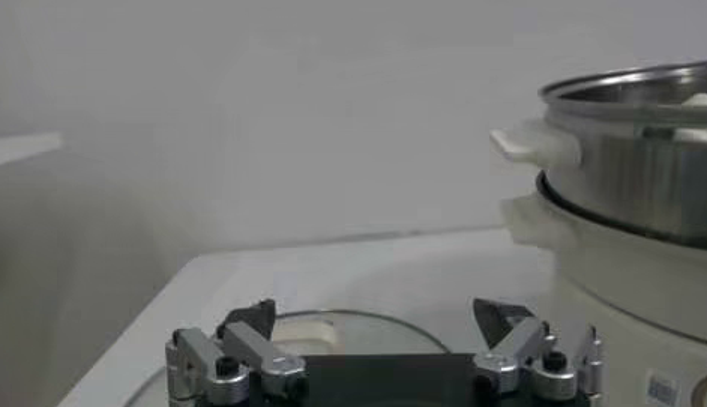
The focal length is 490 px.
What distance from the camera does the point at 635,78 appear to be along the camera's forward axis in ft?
1.46

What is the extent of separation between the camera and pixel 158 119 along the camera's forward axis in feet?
2.27

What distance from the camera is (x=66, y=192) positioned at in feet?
2.40

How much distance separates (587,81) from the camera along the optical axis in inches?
17.03

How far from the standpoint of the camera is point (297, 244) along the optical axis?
0.73 meters

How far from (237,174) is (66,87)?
10.55 inches

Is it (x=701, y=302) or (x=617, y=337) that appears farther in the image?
(x=617, y=337)

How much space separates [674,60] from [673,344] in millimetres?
502

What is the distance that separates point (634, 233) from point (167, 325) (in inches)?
18.54

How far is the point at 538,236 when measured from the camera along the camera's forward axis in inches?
13.34

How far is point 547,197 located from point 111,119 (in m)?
0.60

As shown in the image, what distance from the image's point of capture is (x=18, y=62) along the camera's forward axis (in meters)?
0.68

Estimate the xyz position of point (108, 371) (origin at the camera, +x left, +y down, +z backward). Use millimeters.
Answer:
(238, 163, -477)

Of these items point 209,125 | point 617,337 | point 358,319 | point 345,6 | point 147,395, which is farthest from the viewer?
point 209,125

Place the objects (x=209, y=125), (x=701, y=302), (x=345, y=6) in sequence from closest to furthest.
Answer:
(x=701, y=302) → (x=345, y=6) → (x=209, y=125)

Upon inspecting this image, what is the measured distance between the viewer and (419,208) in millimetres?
711

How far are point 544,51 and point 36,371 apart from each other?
3.082 feet

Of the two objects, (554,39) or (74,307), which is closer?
(554,39)

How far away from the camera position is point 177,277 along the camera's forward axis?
67.0 cm

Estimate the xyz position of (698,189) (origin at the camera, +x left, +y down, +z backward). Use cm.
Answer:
(-17.2, -0.7, -24.5)

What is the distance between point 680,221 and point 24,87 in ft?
2.58

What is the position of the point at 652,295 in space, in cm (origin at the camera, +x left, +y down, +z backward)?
(-17.2, 5.3, -28.5)
